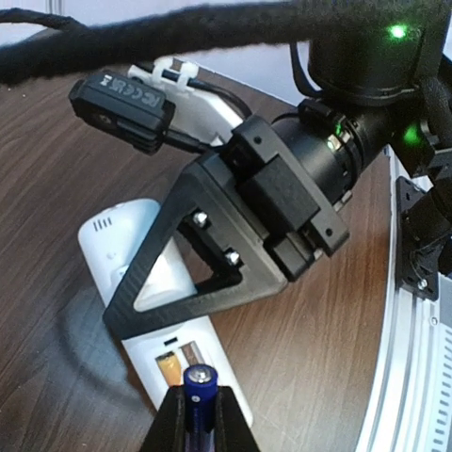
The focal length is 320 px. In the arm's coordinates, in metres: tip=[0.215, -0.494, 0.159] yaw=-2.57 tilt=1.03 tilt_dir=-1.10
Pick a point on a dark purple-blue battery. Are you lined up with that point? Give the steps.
Dark purple-blue battery: at (200, 377)
Spot straight below the gripper: (199, 400)
Offset right in the image ≈ -0.002 m
Offset up in the image ≈ 0.006 m
Image right, in the arm's axes = (cos(yaw), sin(yaw)) = (cos(-2.57), sin(-2.57)) = (-0.841, -0.541)
Image up, in the arm's axes = (-sin(yaw), cos(yaw)) = (0.541, -0.841)
Move = offset right × image right + offset up × image up = -0.002 × (-0.841, -0.541) + 0.006 × (0.541, -0.841) = (0.005, -0.004) m
Target = tip + move = (0.215, -0.494) + (0.005, -0.004) = (0.220, -0.498) m
Distance to move = √(0.005² + (-0.004)²) = 0.006 m
Lined up (within 0.02 m)? 0.006 < 0.02, so yes
